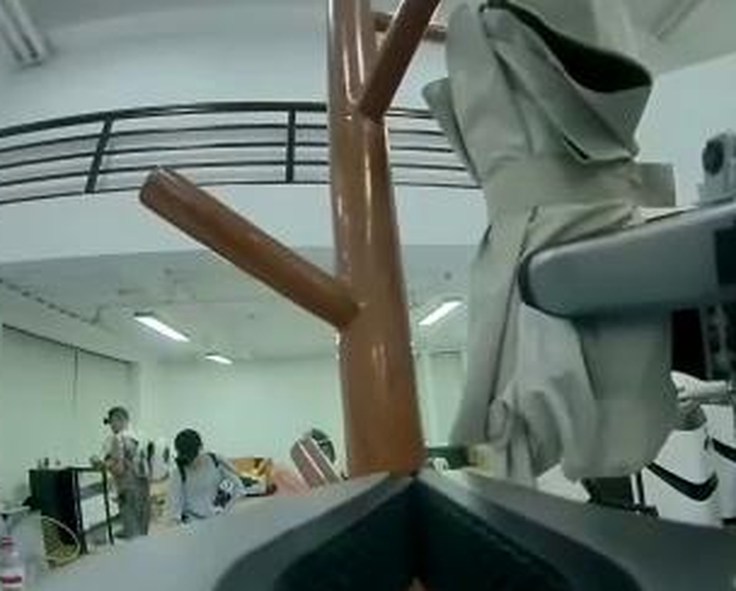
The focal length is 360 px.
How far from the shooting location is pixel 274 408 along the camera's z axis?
5.471 m

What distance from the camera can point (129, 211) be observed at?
210.9 cm

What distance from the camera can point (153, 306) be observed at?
3337 millimetres

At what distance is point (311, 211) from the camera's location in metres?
2.334

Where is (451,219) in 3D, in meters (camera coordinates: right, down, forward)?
(0.585, -0.541, 2.496)

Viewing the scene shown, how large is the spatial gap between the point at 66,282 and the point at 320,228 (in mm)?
2232

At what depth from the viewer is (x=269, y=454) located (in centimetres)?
526.5

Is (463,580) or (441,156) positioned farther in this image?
(441,156)

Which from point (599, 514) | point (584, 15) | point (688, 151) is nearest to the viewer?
point (599, 514)

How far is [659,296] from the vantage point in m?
0.089

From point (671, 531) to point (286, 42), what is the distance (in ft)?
12.591

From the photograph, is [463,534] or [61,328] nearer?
[463,534]

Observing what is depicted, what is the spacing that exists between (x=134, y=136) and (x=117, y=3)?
1.478 metres

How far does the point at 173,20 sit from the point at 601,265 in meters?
4.022

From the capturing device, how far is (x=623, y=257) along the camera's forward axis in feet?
0.314

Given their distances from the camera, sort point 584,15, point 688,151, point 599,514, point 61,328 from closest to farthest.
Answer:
1. point 599,514
2. point 584,15
3. point 688,151
4. point 61,328

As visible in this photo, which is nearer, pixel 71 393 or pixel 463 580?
pixel 463 580

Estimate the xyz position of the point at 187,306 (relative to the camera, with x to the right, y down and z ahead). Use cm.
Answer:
(-176.7, 10.5, 341.5)

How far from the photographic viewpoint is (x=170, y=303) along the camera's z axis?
10.911ft

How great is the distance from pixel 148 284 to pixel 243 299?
0.853m

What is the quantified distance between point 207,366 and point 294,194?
13.374 feet

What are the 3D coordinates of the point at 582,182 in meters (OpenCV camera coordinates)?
(0.078, -0.042, 0.118)

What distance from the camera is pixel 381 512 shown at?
3.48 inches
